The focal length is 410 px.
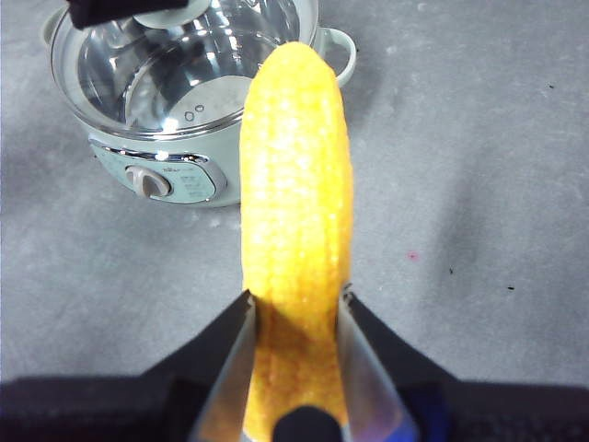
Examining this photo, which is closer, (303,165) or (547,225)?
(303,165)

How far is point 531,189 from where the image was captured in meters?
0.412

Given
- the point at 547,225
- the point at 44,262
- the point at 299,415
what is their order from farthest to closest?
the point at 44,262
the point at 547,225
the point at 299,415

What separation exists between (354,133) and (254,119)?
356 millimetres

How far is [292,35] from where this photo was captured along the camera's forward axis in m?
0.388

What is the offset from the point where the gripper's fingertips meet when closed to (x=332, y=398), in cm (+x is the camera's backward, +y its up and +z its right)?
(-0.1, -2.4, 0.8)

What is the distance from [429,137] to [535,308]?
0.650ft

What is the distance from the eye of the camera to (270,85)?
11.7 centimetres

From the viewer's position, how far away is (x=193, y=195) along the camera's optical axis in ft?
1.223

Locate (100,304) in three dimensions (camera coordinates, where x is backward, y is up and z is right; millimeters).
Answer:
(-406, -83, -196)

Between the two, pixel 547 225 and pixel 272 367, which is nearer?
pixel 272 367

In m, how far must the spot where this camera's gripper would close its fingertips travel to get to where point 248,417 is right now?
0.034

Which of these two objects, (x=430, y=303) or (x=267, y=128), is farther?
(x=430, y=303)

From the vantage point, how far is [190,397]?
6.8cm

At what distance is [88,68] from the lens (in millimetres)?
379

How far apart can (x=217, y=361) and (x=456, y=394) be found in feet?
0.159

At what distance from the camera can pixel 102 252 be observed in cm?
42.9

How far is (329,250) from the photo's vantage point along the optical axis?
118 millimetres

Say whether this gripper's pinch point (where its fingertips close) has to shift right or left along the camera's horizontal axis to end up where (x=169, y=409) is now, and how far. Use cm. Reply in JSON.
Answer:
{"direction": "left", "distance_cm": 1.9}

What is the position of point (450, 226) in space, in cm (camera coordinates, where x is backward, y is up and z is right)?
(-40.4, -0.7, 14.5)

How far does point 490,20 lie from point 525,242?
290 millimetres

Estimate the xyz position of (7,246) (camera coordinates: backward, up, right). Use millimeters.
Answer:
(-441, -28, -312)

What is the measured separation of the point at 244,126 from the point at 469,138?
38.1 cm

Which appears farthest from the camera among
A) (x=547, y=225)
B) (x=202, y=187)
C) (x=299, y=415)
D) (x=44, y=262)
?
(x=44, y=262)

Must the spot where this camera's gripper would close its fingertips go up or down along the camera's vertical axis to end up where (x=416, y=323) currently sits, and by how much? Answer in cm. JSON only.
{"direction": "down", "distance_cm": 6.3}

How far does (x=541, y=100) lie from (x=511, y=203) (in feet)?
0.444

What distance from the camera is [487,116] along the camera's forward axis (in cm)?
45.2
